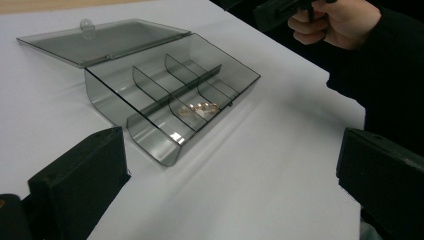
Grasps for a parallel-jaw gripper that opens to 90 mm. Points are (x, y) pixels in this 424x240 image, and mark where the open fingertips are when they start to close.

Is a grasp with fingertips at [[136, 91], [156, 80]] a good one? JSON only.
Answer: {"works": true}

